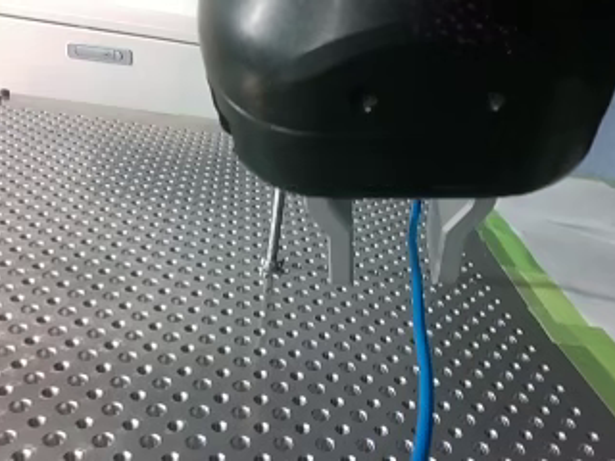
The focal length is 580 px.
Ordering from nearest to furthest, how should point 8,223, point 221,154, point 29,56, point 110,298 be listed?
point 110,298 < point 8,223 < point 221,154 < point 29,56

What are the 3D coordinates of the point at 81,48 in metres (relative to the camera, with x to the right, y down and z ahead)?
(-0.430, -0.347, 1.166)

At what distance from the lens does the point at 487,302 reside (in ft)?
1.408

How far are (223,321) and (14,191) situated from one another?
241mm

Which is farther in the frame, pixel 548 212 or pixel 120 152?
pixel 548 212

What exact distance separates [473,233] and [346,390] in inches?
11.34

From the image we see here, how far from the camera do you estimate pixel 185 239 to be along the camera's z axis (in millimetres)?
454

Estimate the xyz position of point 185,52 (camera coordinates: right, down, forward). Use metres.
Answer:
(-0.240, -0.351, 1.188)

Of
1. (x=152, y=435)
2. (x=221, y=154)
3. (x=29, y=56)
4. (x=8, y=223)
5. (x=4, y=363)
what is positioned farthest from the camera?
(x=29, y=56)

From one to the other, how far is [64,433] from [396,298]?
0.231m

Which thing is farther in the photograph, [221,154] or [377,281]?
[221,154]

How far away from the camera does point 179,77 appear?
1207 millimetres

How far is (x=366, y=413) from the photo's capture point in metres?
0.299

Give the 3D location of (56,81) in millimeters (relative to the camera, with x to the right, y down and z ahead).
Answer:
(-486, -289, 1187)

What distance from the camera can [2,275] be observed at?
372 millimetres

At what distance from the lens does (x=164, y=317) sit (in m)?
0.354

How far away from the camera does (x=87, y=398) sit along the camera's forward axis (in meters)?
0.284

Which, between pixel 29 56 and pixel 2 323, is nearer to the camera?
pixel 2 323

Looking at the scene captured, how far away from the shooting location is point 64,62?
1.174 m

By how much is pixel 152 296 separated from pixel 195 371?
0.262 feet

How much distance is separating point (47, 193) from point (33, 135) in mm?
157

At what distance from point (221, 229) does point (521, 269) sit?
0.842 feet

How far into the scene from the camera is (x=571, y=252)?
1.857 ft
